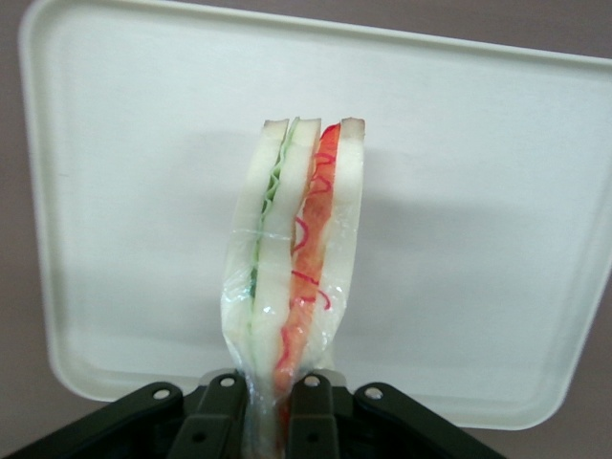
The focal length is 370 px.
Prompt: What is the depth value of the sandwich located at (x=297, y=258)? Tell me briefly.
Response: Looking through the camera, the sandwich located at (x=297, y=258) is about 5.2 inches away.

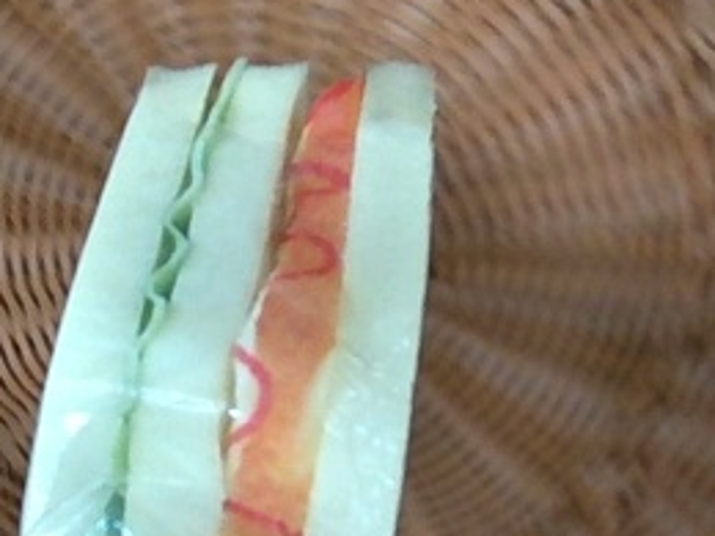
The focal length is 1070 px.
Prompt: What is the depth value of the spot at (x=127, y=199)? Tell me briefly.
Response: Looking through the camera, the spot at (x=127, y=199) is about 6.2 inches away.

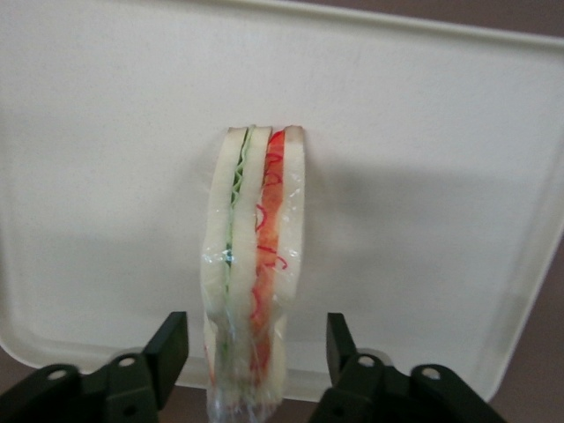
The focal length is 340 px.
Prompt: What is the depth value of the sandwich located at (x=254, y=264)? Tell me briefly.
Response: Looking through the camera, the sandwich located at (x=254, y=264) is about 5.8 inches away.

